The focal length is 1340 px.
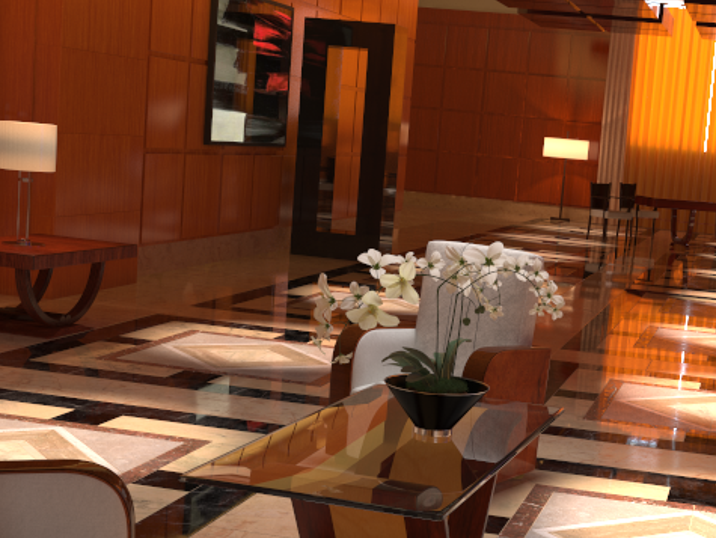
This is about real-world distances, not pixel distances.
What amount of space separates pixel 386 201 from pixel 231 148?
1948 millimetres

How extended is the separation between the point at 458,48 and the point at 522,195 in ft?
9.90

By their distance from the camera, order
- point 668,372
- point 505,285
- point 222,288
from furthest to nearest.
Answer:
point 222,288 → point 668,372 → point 505,285

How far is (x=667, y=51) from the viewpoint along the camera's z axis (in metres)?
24.4

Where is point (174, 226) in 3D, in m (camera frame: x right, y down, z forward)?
(-1.61, -0.37, 12.15)

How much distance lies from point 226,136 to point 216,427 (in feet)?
22.9

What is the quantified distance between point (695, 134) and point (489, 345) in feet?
64.7

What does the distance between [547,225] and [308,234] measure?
9.40 metres

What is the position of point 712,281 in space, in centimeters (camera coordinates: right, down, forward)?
(411, 13, 1521)

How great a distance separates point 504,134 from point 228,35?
43.6 ft

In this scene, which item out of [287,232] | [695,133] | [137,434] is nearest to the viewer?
[137,434]

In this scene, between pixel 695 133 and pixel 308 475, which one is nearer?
pixel 308 475

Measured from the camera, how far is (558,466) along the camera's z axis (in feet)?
19.4

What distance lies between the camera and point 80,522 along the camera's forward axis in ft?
10.3

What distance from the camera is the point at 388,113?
14.1 m

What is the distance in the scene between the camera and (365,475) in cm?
366

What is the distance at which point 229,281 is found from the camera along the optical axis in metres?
11.8

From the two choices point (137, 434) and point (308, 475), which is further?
point (137, 434)

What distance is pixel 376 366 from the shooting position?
5.67 m

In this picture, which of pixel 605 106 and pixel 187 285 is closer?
pixel 187 285

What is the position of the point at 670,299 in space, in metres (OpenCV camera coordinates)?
(3.08, 0.29, 12.99)

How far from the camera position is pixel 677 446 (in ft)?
21.1

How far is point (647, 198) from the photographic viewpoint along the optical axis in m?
19.7
